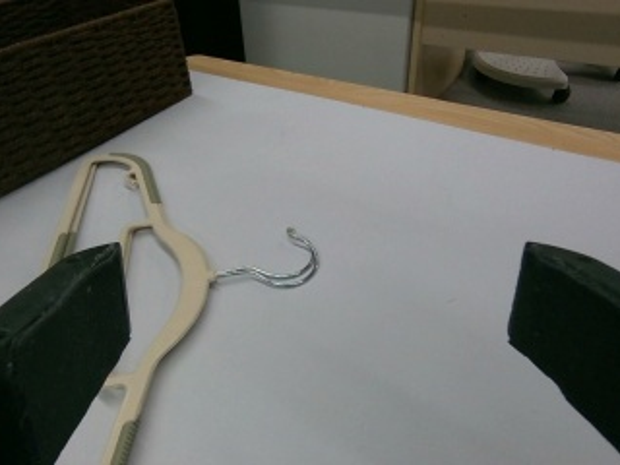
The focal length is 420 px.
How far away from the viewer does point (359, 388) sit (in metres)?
0.240

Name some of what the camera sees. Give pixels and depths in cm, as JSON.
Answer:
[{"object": "dark brown wicker basket", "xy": [14, 95], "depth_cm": 37.8}]

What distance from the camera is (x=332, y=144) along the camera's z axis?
440mm

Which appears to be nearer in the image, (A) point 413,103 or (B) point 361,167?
(B) point 361,167

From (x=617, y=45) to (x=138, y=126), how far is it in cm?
130.6

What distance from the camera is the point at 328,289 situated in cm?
29.6

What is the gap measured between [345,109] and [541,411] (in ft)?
1.210

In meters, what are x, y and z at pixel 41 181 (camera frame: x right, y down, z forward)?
(-0.281, -0.054, 0.420)

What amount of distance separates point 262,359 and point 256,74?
19.88 inches

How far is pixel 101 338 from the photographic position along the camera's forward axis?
0.254ft

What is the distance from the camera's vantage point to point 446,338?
262mm

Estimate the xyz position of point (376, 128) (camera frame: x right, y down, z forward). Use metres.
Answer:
(0.071, -0.112, 0.460)

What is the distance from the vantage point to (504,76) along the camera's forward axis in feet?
5.687

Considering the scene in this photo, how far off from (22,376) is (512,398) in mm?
240

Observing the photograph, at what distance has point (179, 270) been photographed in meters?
0.318

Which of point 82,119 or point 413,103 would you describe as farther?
point 413,103

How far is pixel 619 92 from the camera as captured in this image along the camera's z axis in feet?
5.760

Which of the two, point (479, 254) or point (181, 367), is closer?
point (181, 367)
